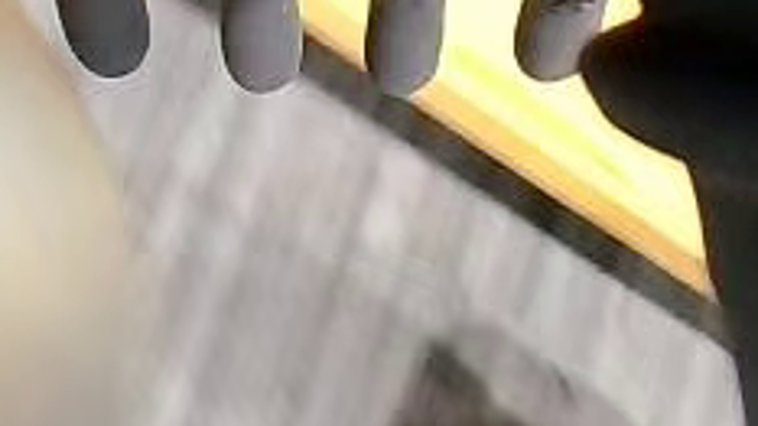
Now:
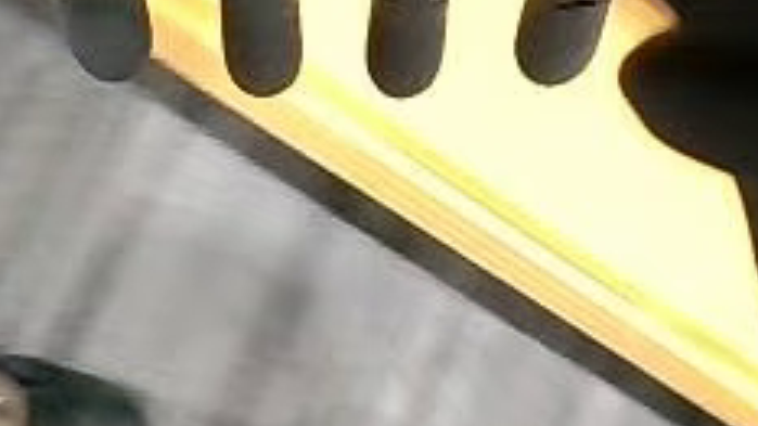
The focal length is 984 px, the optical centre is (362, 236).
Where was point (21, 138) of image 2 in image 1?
out of view
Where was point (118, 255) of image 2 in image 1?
out of view
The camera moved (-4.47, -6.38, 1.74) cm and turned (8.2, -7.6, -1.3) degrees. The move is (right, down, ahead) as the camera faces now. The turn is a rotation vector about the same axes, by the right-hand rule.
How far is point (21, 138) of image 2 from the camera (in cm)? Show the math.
In image 1: out of view, so can't triangulate
Depth: about 57.5 cm
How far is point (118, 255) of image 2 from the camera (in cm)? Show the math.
In image 1: out of view, so can't triangulate
Depth: about 58.7 cm
